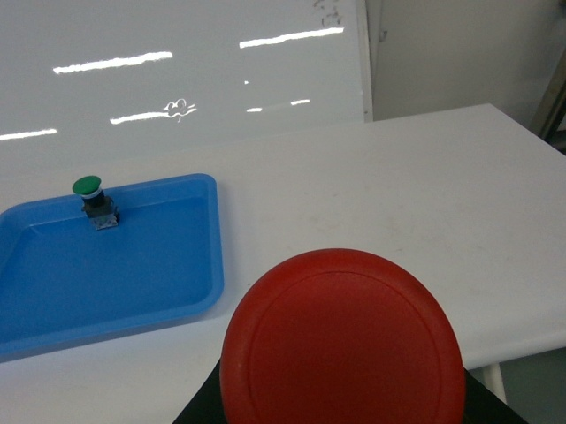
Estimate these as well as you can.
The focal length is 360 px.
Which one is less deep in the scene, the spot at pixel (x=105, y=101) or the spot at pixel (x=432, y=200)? The spot at pixel (x=432, y=200).
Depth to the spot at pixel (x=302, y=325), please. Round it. ~7 cm.
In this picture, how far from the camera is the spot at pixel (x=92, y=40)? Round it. ~61 cm.
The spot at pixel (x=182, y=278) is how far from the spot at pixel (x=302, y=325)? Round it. ~41 cm.
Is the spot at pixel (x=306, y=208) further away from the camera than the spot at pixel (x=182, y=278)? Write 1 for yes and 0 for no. 1
